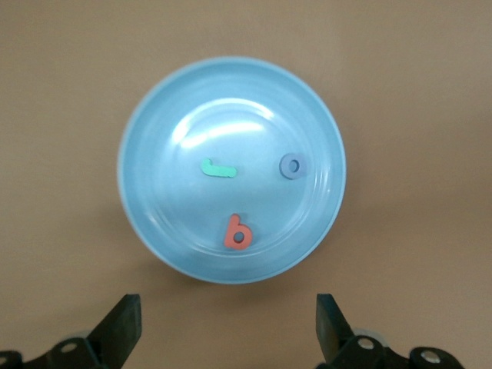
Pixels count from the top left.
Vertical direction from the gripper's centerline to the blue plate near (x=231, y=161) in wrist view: Up.
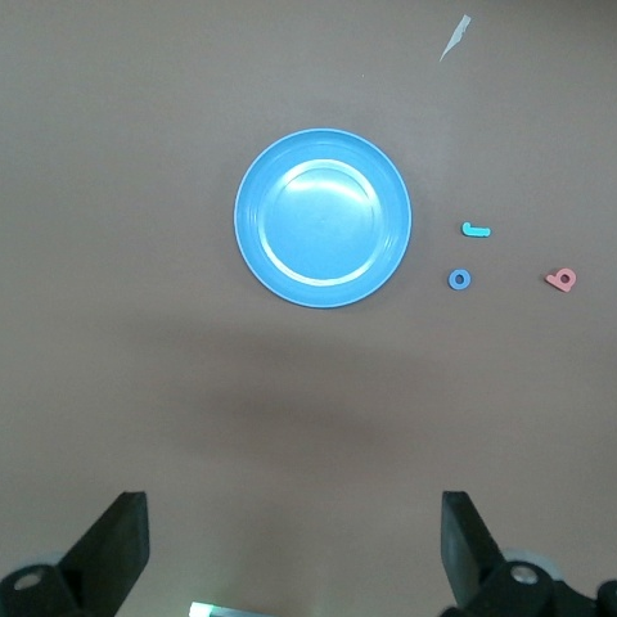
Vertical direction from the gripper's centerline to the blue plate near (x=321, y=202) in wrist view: Up.
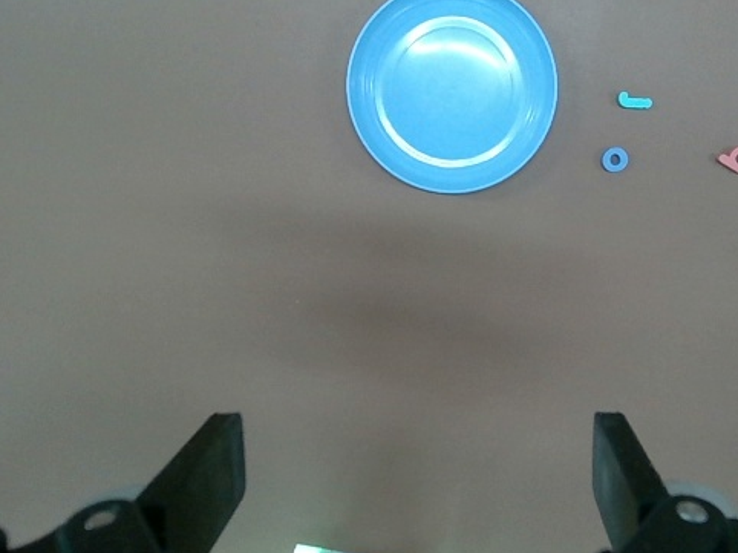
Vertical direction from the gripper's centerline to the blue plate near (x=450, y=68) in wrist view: Up.
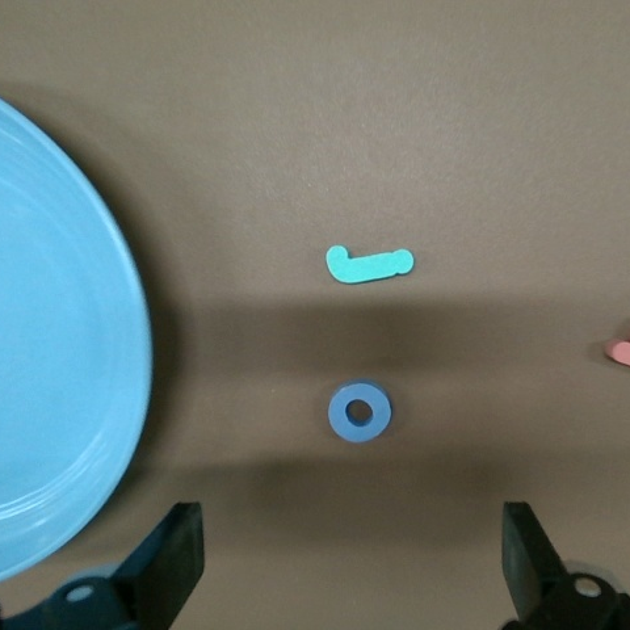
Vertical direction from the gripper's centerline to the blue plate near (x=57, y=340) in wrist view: Up.
